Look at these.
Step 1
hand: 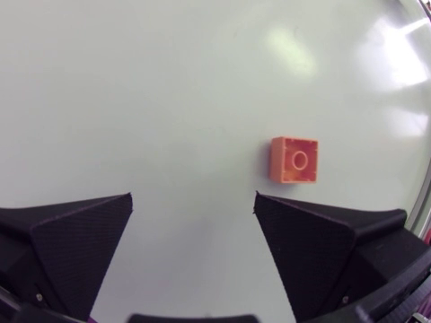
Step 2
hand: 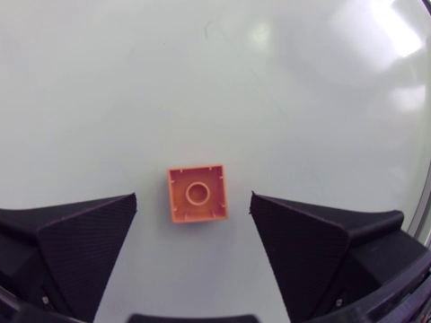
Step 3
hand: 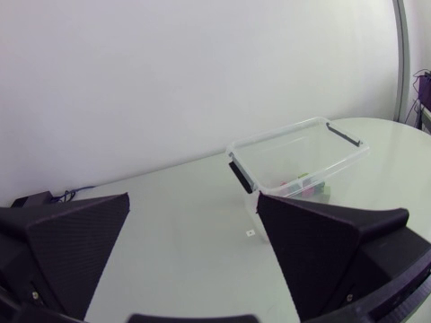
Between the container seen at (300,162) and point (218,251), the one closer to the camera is point (218,251).
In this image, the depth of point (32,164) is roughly 0.570 m.
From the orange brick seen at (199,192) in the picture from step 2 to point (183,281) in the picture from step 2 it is 0.074 m.
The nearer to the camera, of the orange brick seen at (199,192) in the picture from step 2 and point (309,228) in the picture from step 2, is point (309,228) in the picture from step 2.
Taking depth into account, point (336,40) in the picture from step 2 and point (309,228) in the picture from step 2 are 0.187 m apart.
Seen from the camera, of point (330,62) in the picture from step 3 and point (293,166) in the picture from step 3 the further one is point (330,62) in the picture from step 3.
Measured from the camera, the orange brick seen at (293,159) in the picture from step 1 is 0.143 m away.
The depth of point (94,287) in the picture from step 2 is 0.065 m.
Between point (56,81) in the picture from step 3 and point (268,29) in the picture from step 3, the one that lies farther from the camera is point (268,29) in the picture from step 3.
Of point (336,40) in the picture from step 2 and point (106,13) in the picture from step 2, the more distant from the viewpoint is point (336,40) in the picture from step 2.
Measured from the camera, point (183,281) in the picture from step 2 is 0.131 m away.
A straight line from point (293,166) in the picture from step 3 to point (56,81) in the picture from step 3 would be 0.776 m long.
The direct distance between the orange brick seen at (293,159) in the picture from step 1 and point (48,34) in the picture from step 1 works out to 0.254 m.
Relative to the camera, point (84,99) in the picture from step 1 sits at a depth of 0.131 m.
